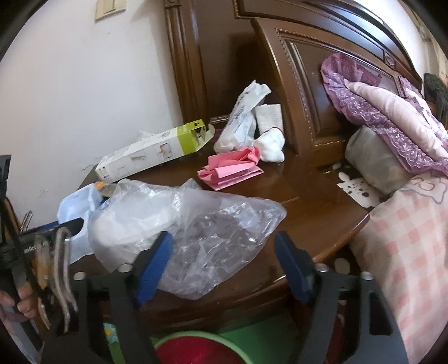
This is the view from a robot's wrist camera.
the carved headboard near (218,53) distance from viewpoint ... 31.4 cm
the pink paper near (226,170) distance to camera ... 19.1 cm
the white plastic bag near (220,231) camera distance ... 11.1 cm
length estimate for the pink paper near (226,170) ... 7.9 cm
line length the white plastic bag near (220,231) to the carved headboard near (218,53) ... 39.9 cm
